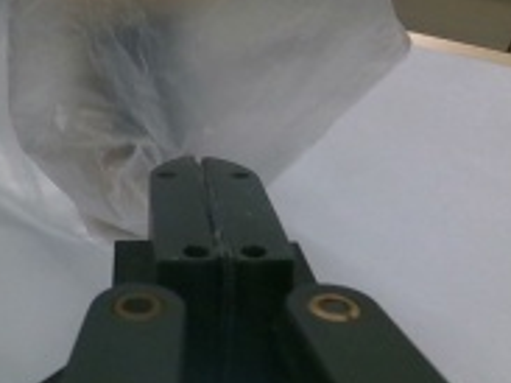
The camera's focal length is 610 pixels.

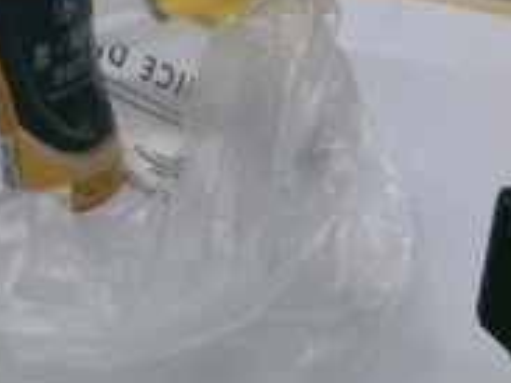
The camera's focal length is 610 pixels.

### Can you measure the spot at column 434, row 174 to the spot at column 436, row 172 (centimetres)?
Straight line: 0.2 centimetres.

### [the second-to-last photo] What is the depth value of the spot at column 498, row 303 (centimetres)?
The spot at column 498, row 303 sits about 27.4 centimetres away.

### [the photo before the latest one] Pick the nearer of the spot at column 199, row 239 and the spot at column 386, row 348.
The spot at column 386, row 348.

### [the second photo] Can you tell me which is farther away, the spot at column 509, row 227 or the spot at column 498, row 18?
That's the spot at column 498, row 18.

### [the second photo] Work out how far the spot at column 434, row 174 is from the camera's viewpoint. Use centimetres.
It's about 30.0 centimetres away.

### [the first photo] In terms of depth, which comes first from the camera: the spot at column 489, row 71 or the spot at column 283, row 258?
That's the spot at column 283, row 258.

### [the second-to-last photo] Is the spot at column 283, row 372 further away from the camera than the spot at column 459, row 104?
No

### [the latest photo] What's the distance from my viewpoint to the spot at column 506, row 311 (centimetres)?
The spot at column 506, row 311 sits about 9.7 centimetres away.

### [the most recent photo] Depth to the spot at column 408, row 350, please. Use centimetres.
About 22.7 centimetres.

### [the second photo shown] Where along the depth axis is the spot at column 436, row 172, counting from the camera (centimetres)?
Its depth is about 30.1 centimetres.

